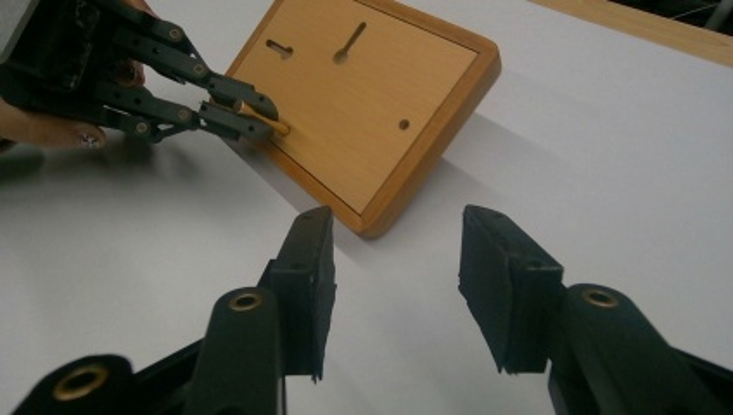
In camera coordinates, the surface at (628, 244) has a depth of 21 cm.
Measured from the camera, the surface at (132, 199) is 25 cm away.
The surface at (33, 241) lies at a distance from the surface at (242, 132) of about 15 cm.
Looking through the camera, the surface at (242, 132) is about 22 cm away.
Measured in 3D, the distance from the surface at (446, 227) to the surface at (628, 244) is 10 cm.
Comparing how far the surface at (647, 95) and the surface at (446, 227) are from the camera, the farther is the surface at (647, 95).
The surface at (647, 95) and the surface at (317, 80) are 25 cm apart.
